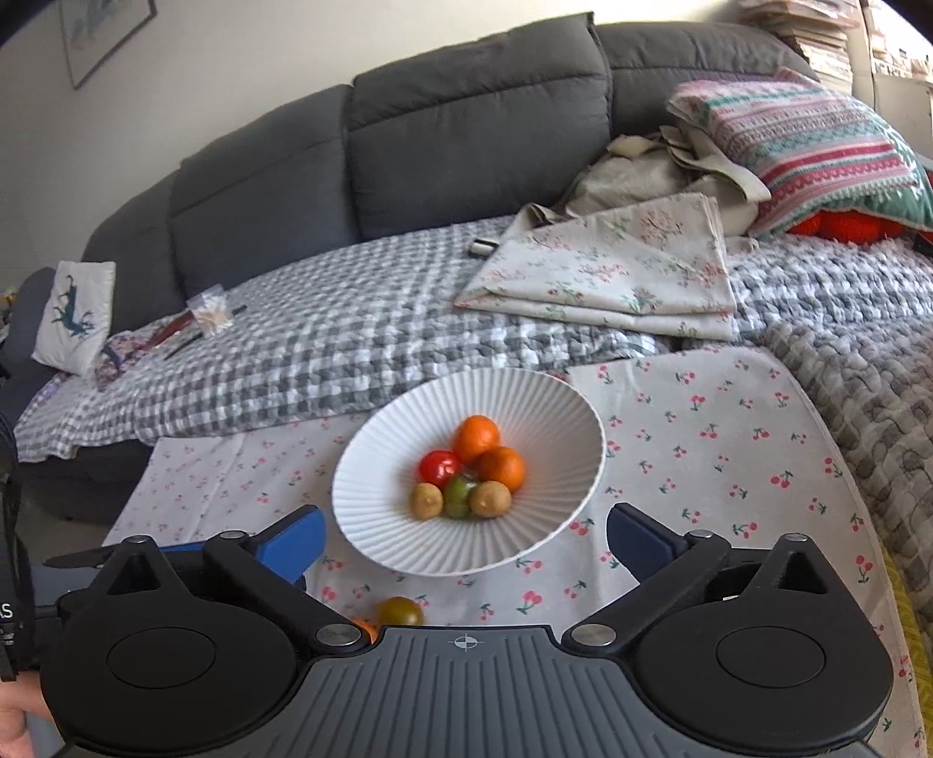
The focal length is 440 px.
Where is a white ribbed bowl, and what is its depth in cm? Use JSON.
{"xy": [549, 403], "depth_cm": 36.3}
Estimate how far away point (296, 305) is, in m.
0.646
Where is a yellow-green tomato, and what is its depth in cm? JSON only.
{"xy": [400, 613], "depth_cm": 25.7}
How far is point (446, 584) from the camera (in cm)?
29.1
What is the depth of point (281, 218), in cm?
90.1
